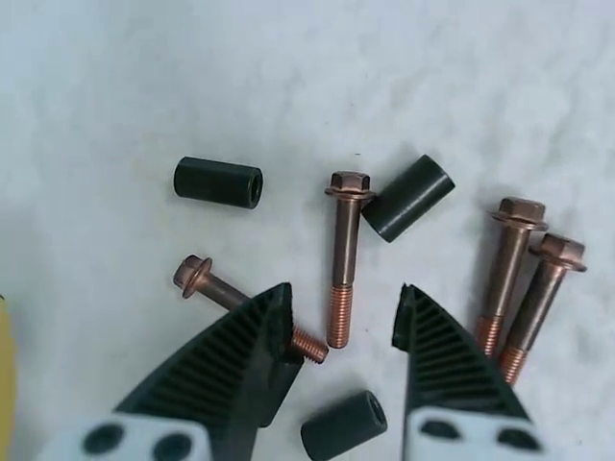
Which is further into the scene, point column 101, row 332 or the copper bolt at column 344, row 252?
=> point column 101, row 332
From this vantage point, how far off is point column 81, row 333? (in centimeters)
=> 21.8
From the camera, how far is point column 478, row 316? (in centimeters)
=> 17.8
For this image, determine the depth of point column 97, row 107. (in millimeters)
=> 200
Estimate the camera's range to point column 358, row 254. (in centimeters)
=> 18.6
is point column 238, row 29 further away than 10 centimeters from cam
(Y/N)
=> Y
